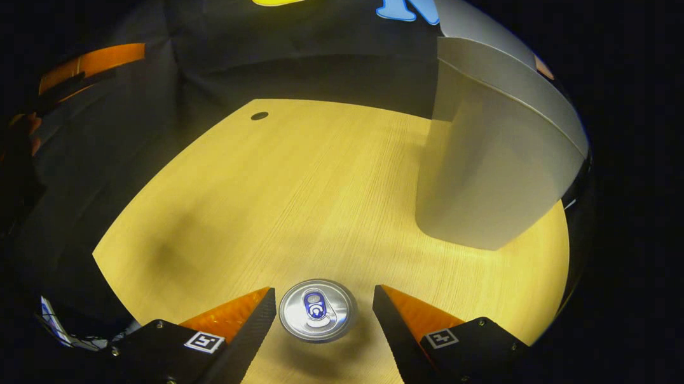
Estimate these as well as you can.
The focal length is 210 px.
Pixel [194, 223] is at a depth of 0.282 meters.
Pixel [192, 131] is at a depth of 0.756 meters.
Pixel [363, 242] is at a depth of 0.266 meters.
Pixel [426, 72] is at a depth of 0.447 meters.
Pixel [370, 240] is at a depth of 0.270 meters.
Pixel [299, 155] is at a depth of 0.394 meters.
